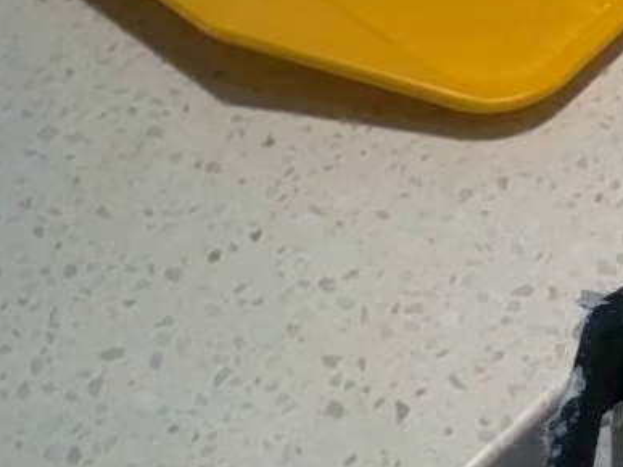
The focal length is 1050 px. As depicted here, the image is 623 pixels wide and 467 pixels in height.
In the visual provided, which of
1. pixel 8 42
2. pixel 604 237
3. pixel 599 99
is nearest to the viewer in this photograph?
pixel 604 237

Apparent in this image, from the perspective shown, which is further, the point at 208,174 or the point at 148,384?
the point at 208,174

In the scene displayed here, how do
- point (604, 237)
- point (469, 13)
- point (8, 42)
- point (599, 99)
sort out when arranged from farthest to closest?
point (8, 42), point (469, 13), point (599, 99), point (604, 237)

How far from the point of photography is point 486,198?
0.273 m

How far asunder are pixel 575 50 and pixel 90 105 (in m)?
0.133

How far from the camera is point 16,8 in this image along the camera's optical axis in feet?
1.122

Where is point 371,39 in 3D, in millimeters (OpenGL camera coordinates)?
(17, 50, -283)

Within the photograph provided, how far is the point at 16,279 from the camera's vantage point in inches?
11.28

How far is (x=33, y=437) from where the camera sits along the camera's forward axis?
0.851ft

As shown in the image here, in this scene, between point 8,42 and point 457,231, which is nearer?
point 457,231

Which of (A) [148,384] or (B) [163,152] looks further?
(B) [163,152]

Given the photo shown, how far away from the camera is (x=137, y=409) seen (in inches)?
10.17

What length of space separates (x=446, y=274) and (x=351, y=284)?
0.024 metres

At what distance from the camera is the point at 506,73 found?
28.5 centimetres

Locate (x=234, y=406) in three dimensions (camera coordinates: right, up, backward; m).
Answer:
(-0.017, -0.040, -0.254)

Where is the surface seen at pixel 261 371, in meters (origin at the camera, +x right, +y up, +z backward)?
(-0.011, -0.033, -0.257)

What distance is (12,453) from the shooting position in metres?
0.258

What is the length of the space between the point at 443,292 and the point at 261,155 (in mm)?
66

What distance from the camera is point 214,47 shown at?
321 millimetres

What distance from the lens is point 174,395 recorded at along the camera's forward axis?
25.9 centimetres

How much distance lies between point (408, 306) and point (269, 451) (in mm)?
48

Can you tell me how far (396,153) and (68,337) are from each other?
94 millimetres

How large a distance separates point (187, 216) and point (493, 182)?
0.079 meters
